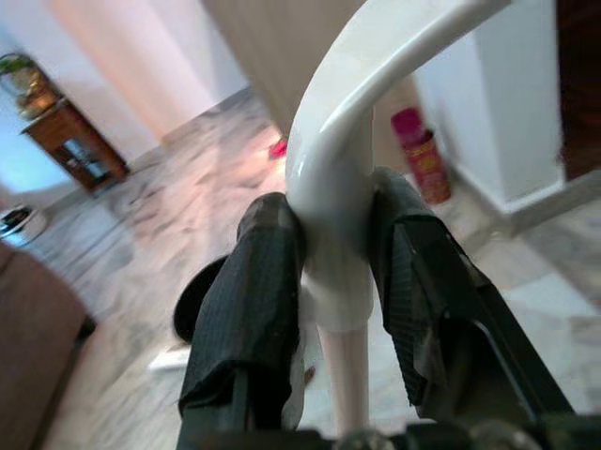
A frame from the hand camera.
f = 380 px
Find the real distance, not the image one, between the surface at <478, 430> and the surface at <437, 182>. Measure in cm.
~117.1 cm

Estimate how far the surface at <535, 110> lies from the surface at <321, 200> in the physical scene. Measure in cm.
~93.4 cm

What depth would a depth sensor at the camera report for the surface at <580, 284>, in cm?
~84.8 cm

Estimate how far from the lens the surface at <535, 110> is. Measure in cm.
~82.8 cm

